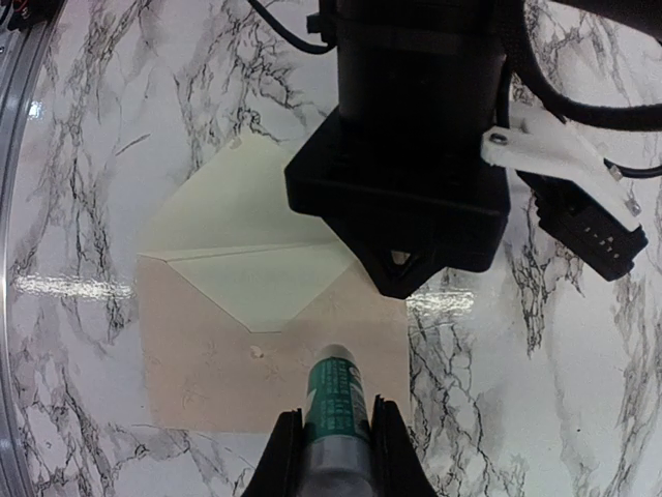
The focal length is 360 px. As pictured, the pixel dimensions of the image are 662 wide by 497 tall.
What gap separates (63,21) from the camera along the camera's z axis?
0.736 feet

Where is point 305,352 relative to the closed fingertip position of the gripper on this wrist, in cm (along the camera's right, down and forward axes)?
(-1.1, 0.8, 10.2)

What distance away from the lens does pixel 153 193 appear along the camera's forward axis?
20.7 cm

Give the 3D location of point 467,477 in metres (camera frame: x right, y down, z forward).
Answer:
(0.095, 0.152, 0.188)

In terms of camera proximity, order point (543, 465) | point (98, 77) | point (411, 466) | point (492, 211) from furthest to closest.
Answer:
1. point (98, 77)
2. point (543, 465)
3. point (492, 211)
4. point (411, 466)

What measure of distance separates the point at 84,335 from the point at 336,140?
209 mm

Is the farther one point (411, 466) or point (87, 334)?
point (87, 334)

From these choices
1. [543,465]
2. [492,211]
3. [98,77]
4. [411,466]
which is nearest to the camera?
[411,466]

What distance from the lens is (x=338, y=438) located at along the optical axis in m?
0.074

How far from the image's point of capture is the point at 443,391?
194mm

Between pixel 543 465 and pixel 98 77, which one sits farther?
pixel 98 77

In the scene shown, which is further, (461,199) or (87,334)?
(87,334)

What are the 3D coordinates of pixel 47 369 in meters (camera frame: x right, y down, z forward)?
(-0.202, 0.090, 0.198)

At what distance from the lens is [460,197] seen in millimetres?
93

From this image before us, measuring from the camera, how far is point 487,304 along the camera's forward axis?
7.78 inches

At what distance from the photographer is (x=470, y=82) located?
0.090m

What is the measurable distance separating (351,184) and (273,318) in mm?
121

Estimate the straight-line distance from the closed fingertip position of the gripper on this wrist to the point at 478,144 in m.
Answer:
0.099

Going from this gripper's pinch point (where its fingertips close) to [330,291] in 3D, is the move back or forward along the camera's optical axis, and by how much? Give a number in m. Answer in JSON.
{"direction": "forward", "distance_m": 0.105}

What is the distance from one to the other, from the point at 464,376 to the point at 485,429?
1.66 inches

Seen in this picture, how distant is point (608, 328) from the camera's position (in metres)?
0.194

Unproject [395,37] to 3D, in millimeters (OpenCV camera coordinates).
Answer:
(20, -56, 84)

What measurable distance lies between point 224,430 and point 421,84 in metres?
0.207

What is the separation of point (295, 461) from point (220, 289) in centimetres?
14.4

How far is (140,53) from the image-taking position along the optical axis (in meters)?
0.217

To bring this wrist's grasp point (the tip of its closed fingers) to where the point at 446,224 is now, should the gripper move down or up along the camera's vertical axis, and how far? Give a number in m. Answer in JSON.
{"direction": "up", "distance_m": 0.058}

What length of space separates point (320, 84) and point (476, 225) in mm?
160
